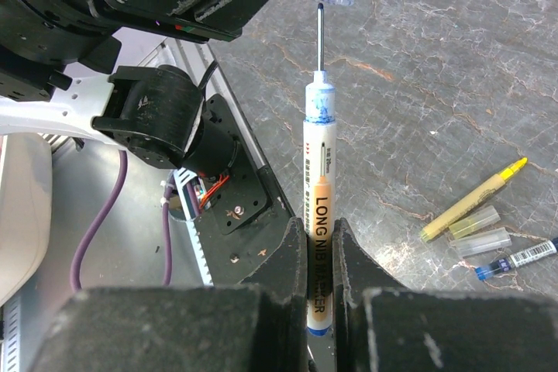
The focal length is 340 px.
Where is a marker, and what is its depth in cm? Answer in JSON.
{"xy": [318, 194], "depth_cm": 11.5}
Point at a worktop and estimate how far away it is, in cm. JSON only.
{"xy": [480, 93], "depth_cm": 30.7}
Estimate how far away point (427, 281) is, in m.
0.28
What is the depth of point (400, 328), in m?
0.03
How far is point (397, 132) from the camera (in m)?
0.33
